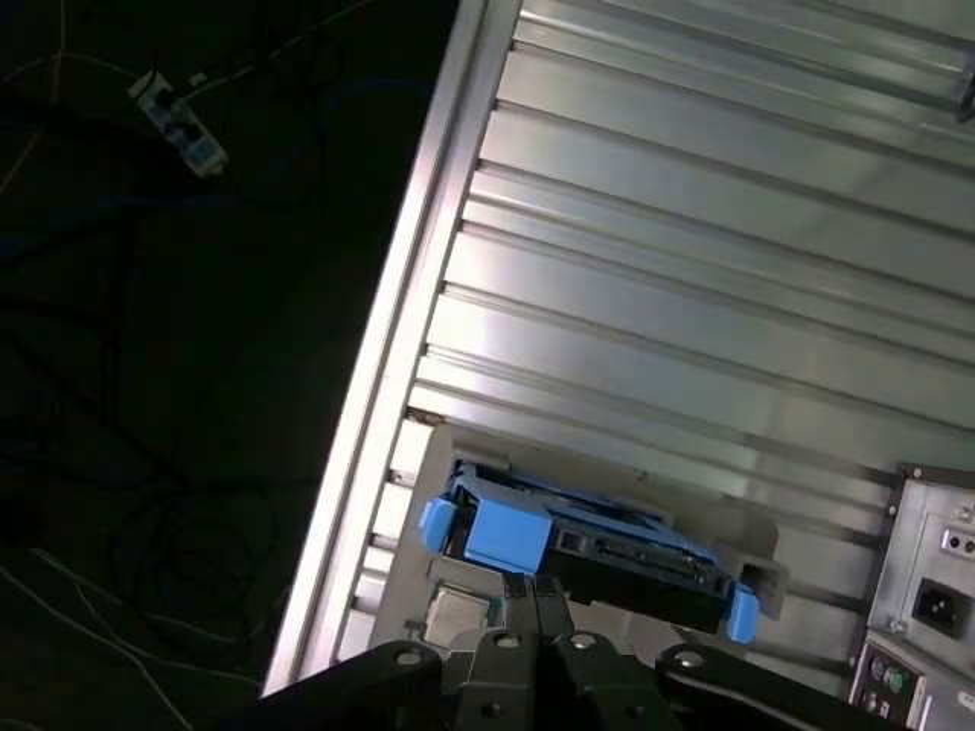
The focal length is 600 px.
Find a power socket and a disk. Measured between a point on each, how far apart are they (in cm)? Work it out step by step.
Power socket: at (930, 588), depth ≈ 33.1 cm
Disk: at (610, 556), depth ≈ 21.1 cm
Offset across the image ≈ 21.1 cm
Depth offset = 33.1 − 21.1 = 12.0 cm
Total distance = √(offset across the image² + depth offset²) = √(21.1² + 12.0²) = 24.3 cm
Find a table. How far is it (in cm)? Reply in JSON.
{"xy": [686, 230], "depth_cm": 37.1}
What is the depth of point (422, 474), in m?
0.357
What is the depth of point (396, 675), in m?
0.097
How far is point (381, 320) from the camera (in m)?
0.366
